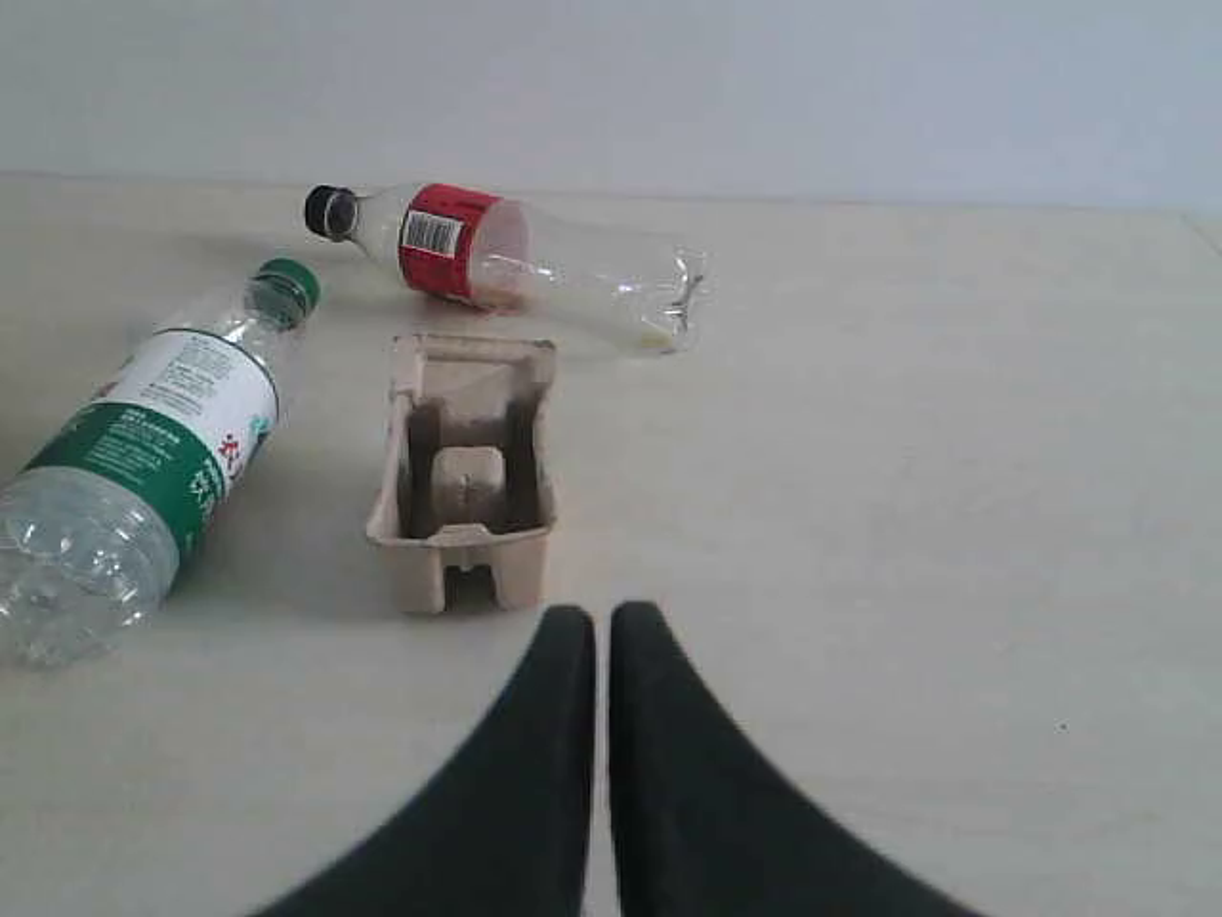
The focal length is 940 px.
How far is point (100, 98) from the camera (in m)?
0.64
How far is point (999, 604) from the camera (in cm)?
36.1
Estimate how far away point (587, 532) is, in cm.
38.9
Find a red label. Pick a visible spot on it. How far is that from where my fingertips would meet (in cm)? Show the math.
Where the fingertips would meet: pixel (604, 669), depth ≈ 12.0 cm
Red label: pixel (443, 218), depth ≈ 50.6 cm
Ahead = object depth - fingertip depth = 50.6 - 12.0 = 38.6 cm
Right of the fingertips ≈ -8.8 cm
Down from the fingertips ≈ -14.0 cm
Distance = √(ahead² + right² + down²) = √(38.6² + (-8.8)² + (-14.0)²) = 42.0 cm
